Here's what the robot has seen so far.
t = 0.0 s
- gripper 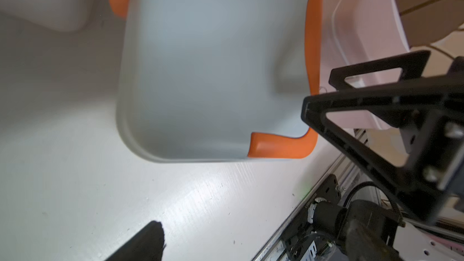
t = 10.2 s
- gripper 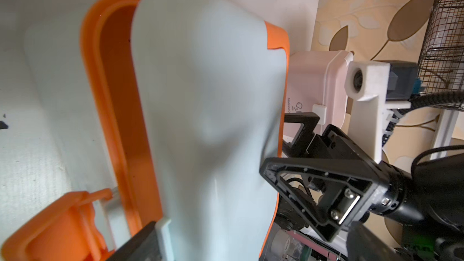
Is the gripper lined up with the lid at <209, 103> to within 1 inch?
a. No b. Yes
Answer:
a
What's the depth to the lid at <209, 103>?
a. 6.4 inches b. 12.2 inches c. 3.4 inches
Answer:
c
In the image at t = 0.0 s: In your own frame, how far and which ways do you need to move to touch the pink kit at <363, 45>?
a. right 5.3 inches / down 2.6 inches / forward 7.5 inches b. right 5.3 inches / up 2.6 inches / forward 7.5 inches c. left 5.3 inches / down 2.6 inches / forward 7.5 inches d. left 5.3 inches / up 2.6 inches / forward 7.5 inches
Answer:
b
